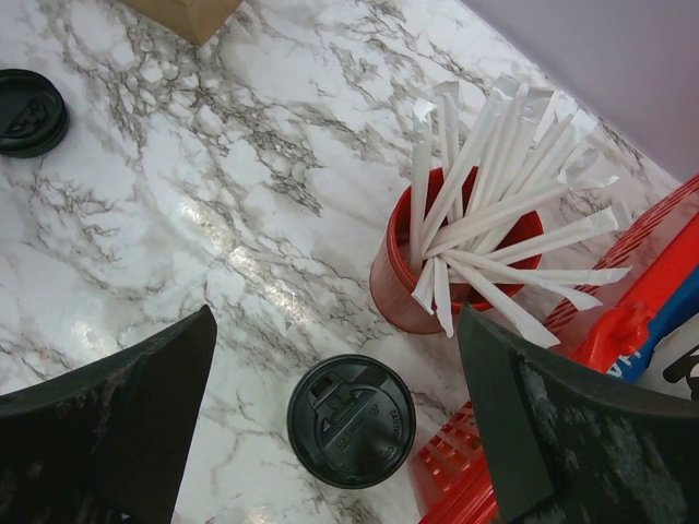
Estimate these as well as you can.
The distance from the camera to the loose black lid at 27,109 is 44.0 centimeters.
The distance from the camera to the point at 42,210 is 43.5 centimeters.
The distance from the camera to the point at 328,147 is 47.4 centimeters.
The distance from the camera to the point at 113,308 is 41.4 centimeters.
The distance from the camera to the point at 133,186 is 44.8 centimeters.
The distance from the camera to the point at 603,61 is 46.7 centimeters.
